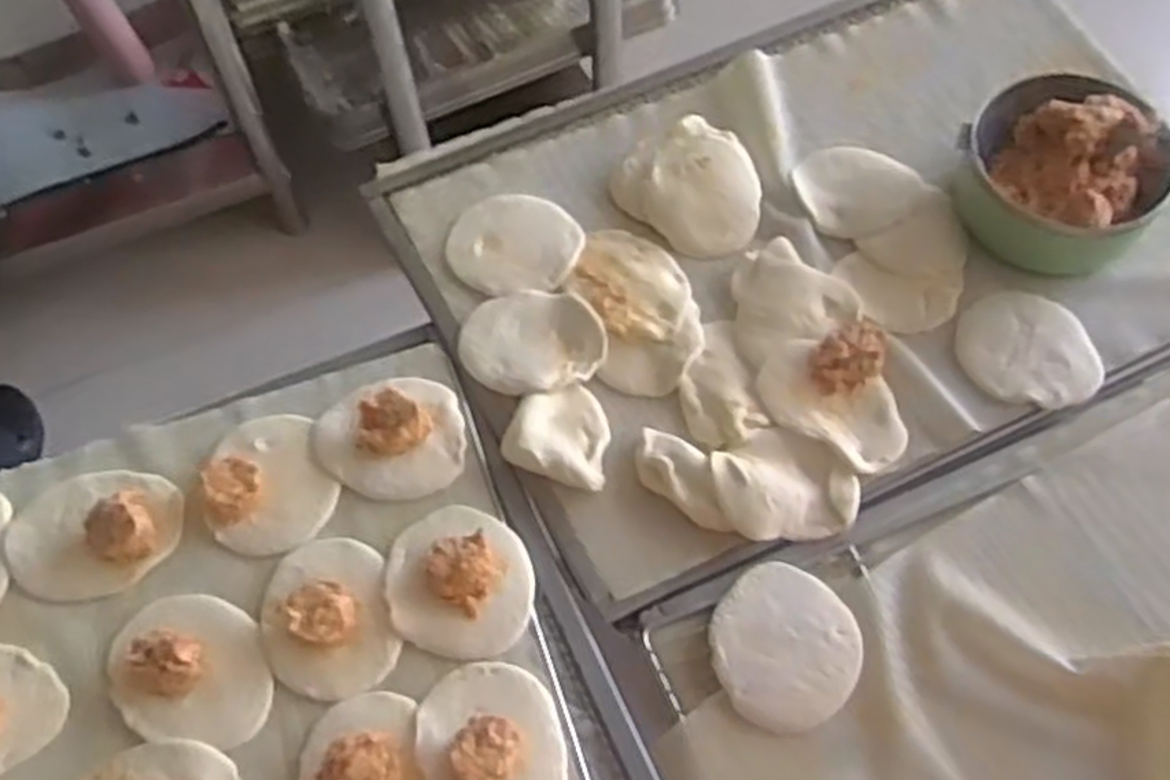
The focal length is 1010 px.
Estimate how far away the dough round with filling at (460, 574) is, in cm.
63.4
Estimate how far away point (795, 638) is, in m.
0.617
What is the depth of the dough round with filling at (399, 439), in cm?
67.5
